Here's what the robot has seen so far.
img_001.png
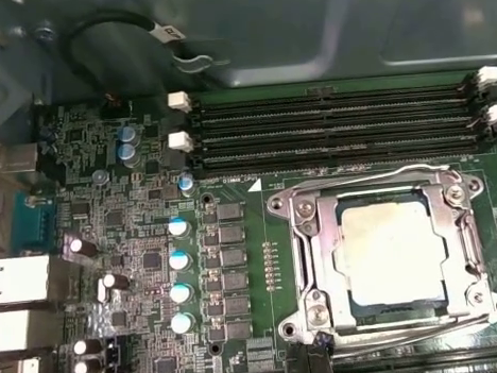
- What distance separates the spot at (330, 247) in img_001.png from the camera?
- 0.184 metres.
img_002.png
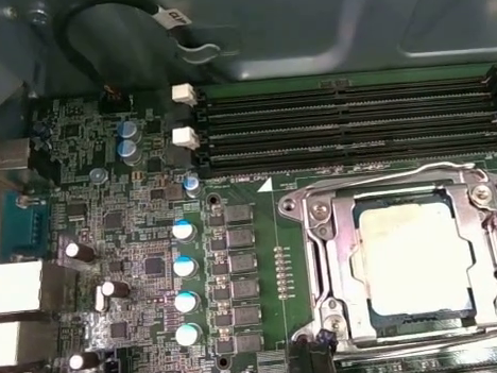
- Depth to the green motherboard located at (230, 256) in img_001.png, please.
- 0.186 metres.
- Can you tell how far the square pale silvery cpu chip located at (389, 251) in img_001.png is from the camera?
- 0.180 metres.
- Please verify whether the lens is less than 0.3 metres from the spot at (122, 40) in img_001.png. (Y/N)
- Y.
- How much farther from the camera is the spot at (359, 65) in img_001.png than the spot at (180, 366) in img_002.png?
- 0.042 metres.
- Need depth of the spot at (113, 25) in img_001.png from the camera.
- 0.170 metres.
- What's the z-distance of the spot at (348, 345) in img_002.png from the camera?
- 0.161 metres.
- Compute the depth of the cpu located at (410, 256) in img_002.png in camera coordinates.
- 0.165 metres.
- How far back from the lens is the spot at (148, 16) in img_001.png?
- 0.171 metres.
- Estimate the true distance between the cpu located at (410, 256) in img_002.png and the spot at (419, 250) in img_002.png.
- 0.005 metres.
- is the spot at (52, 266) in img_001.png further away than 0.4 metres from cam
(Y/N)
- N.
